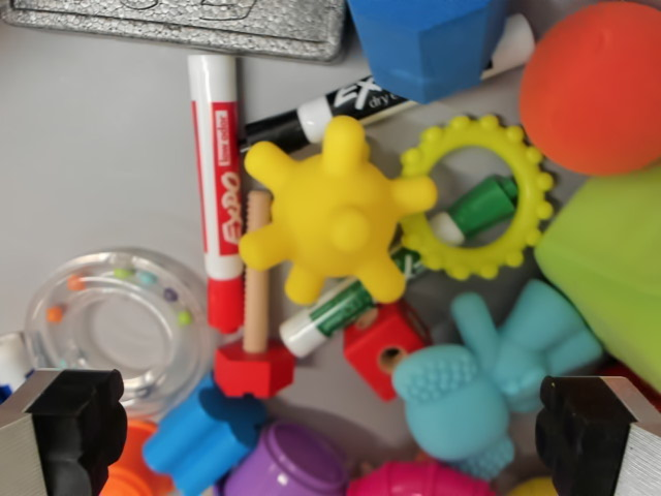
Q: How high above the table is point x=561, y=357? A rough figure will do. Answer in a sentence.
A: Relative to the table, the height of point x=561, y=357 is 3 centimeters.
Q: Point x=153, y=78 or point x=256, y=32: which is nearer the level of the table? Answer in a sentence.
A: The one that's lower is point x=153, y=78.
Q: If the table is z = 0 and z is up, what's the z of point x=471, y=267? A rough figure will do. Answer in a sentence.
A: Point x=471, y=267 is 2 centimeters above the table.
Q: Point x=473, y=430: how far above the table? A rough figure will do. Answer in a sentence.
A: Point x=473, y=430 is 4 centimeters above the table.
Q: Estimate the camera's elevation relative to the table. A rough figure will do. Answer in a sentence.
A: The camera is 23 centimeters above the table.
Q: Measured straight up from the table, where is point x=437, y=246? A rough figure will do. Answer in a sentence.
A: Point x=437, y=246 is 2 centimeters above the table.
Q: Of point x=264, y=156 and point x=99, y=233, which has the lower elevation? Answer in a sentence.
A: Of point x=264, y=156 and point x=99, y=233, point x=99, y=233 is lower.
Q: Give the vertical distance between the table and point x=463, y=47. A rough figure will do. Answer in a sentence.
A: Relative to the table, the height of point x=463, y=47 is 5 centimeters.
